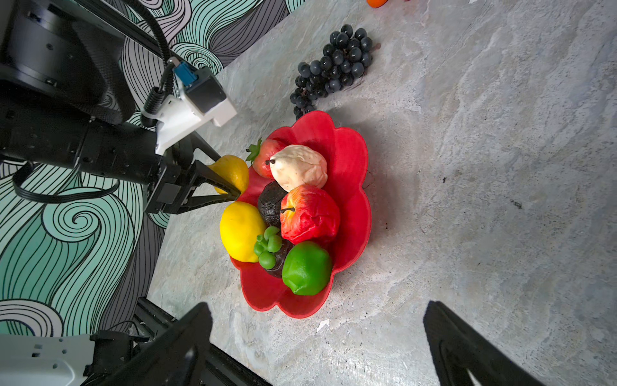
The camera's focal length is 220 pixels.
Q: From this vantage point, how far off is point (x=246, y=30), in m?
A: 0.640
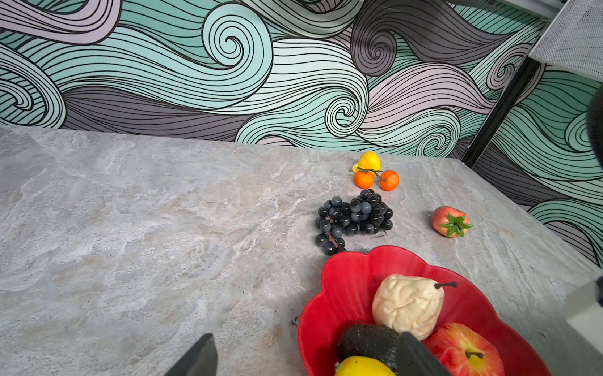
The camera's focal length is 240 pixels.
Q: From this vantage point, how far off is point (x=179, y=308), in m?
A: 0.268
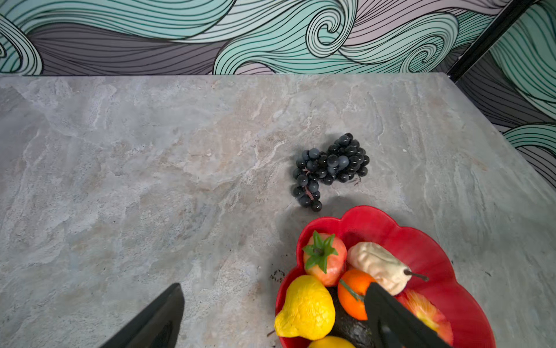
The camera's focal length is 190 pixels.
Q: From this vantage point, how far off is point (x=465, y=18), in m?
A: 0.508
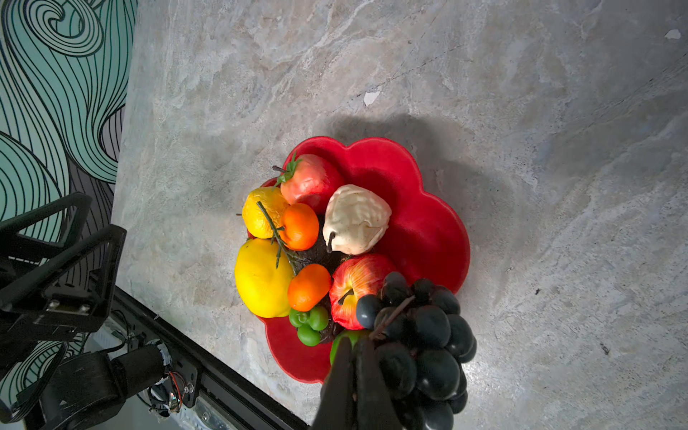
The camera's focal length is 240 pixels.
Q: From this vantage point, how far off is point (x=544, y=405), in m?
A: 0.215
